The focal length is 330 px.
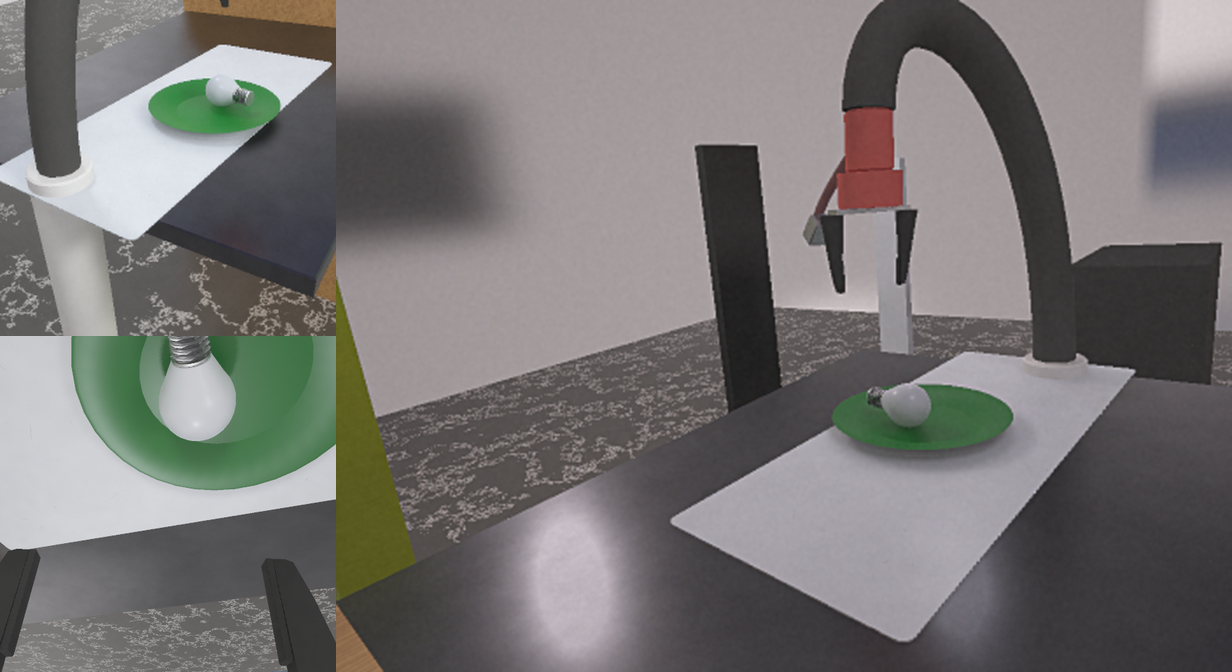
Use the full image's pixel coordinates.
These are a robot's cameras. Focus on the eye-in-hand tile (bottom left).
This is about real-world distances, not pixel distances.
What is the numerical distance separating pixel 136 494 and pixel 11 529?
17.9 centimetres

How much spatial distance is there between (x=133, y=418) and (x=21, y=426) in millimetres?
105

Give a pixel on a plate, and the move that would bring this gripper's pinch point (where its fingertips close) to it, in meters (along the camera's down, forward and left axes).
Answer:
(267, 421), offset (-0.087, 0.163, -0.089)

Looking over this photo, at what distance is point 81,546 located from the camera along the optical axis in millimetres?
447

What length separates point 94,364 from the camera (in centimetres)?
23.6

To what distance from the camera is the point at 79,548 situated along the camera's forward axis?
17.71 inches

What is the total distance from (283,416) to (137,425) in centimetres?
12.0

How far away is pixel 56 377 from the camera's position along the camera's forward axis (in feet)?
0.852

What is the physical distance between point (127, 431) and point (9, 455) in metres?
0.128

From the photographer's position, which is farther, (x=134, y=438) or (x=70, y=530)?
(x=70, y=530)

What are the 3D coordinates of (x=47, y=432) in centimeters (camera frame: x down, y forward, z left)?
(-6.5, 30.1, 11.0)

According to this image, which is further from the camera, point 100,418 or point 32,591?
point 32,591

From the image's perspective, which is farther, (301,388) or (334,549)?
(334,549)

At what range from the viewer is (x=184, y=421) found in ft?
0.716

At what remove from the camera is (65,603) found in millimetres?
590

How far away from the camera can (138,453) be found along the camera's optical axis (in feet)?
0.976

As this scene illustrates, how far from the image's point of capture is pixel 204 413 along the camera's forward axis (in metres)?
0.213

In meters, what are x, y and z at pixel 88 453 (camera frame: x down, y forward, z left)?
(-0.049, 0.318, 0.076)

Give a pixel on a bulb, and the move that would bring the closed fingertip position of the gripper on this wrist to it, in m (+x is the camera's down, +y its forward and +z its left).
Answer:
[195, 390], offset (-0.089, 0.091, -0.023)
